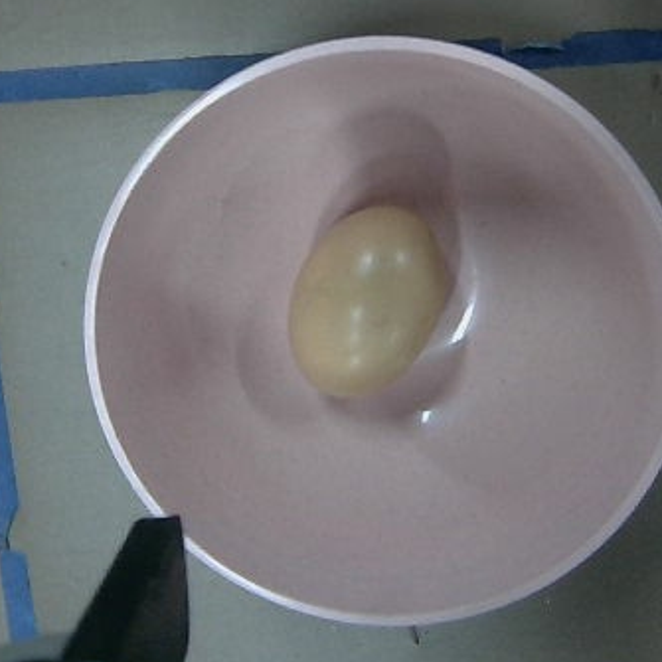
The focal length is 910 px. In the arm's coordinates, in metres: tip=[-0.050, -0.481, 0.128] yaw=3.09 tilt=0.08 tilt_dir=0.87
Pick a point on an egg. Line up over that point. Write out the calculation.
Egg: at (374, 283)
Going straight down, the gripper lands at: (446, 322)
Error right in the picture ≈ -0.021 m
Error up in the picture ≈ 0.019 m
Picture right, in the arm's axes = (cos(yaw), sin(yaw)) = (cos(3.09), sin(3.09)) = (-0.999, 0.052)
Picture up, in the arm's axes = (-sin(yaw), cos(yaw)) = (-0.052, -0.999)
Move = error right × picture right + error up × picture up = -0.021 × (-0.999, 0.052) + 0.019 × (-0.052, -0.999) = (0.020, -0.020) m
New position = tip + move = (-0.050, -0.481) + (0.020, -0.020) = (-0.030, -0.501) m
Length of the move = √(0.020² + (-0.020)²) = 0.028 m
Lined up before the move (within 0.02 m)? 0.028 ≥ 0.02, so no
